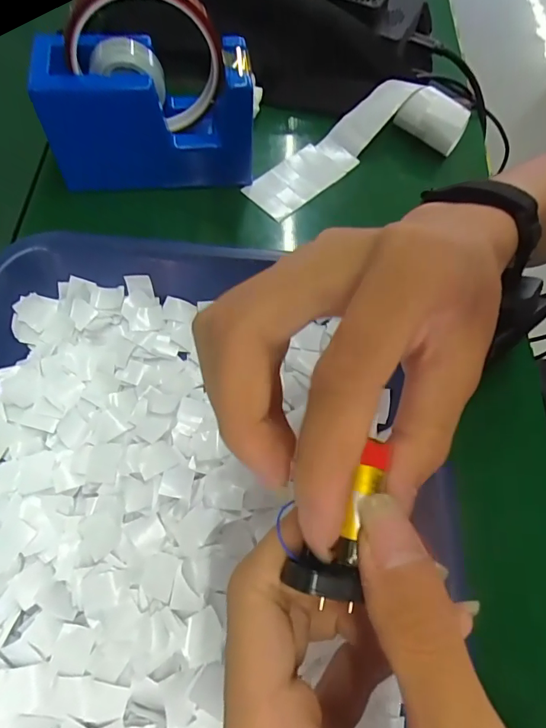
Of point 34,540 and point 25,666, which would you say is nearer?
point 25,666

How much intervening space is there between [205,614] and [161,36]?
1.267 ft

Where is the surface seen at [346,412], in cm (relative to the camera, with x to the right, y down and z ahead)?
(1.8, 1.2, 10.8)

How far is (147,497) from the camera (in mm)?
213

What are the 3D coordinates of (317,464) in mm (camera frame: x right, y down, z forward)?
(11, 25, 109)

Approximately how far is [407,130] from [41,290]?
29.5 centimetres

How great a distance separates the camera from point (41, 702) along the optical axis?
178 millimetres

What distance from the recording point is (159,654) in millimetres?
184

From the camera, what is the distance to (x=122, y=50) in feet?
0.839

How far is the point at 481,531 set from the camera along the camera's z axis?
9.78 inches

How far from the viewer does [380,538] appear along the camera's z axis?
0.114 m

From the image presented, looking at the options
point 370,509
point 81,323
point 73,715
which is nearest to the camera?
point 370,509

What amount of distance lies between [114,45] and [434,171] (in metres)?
0.254

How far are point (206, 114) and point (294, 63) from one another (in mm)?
118

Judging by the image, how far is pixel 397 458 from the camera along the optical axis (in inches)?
5.17

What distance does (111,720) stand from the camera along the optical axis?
0.177 metres

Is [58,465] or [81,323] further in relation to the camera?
[81,323]

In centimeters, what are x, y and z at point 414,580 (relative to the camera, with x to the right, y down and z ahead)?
(3.5, 5.3, 10.7)

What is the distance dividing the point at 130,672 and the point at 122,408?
118 millimetres

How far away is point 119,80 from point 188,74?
13.0 cm

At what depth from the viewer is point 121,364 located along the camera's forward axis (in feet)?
0.817

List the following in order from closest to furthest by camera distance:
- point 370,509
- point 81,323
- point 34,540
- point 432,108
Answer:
point 370,509, point 34,540, point 81,323, point 432,108

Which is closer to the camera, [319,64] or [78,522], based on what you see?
[78,522]
